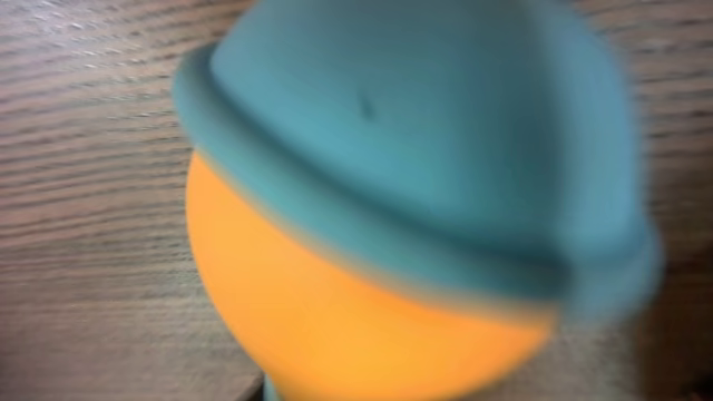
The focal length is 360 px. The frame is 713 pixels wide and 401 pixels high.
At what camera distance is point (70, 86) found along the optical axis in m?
0.08

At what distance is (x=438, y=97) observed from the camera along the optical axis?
2.38 inches

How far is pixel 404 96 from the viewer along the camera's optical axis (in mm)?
60

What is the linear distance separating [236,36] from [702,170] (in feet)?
0.32

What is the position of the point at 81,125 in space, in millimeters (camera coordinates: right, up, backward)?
(-60, 16, -80)

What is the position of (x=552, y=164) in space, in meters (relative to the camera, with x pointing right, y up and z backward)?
(0.037, 0.006, -0.067)

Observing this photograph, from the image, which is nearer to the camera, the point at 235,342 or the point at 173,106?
the point at 173,106

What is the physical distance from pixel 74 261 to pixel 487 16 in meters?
0.11

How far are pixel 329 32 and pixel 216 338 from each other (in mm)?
88

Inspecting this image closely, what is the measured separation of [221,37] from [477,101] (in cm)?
5.0

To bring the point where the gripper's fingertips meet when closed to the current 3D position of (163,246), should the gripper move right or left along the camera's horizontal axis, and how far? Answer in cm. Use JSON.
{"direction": "left", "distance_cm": 4.8}

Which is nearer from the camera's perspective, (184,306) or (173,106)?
(173,106)

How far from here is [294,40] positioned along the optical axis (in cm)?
6.1

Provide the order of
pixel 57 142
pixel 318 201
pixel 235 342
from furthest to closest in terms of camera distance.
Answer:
pixel 235 342, pixel 57 142, pixel 318 201

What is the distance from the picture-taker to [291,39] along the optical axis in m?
0.06

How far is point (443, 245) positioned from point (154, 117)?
0.07m

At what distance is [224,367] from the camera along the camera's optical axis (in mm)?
109

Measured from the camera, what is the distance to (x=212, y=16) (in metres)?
0.07

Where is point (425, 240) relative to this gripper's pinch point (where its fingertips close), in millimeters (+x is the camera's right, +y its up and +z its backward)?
(12, 28, 34)

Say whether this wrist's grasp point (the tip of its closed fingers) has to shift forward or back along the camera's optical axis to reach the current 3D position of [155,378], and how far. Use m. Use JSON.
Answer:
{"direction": "forward", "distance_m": 0.019}

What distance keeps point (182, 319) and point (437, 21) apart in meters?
0.10

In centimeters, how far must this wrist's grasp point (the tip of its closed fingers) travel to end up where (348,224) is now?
4.7

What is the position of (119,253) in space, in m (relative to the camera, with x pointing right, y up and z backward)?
(-0.061, -0.014, -0.094)

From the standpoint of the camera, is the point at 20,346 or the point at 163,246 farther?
the point at 20,346

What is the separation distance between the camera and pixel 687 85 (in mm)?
68

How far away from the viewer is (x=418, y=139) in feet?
0.20

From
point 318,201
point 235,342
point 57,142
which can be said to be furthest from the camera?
point 235,342
